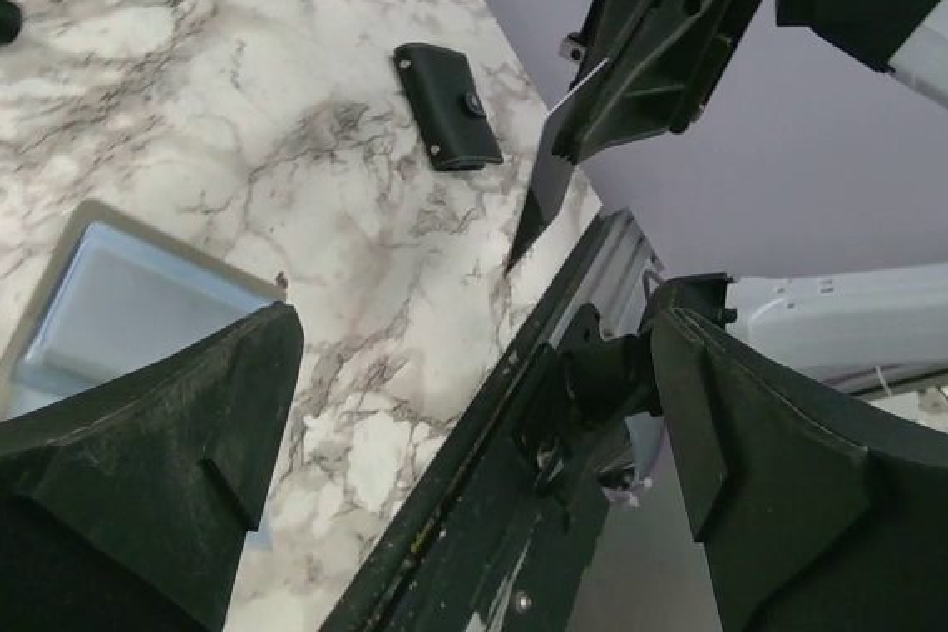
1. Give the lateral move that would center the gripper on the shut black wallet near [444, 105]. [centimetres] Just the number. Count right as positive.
-4.0
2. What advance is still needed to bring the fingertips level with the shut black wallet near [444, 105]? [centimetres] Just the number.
33.4
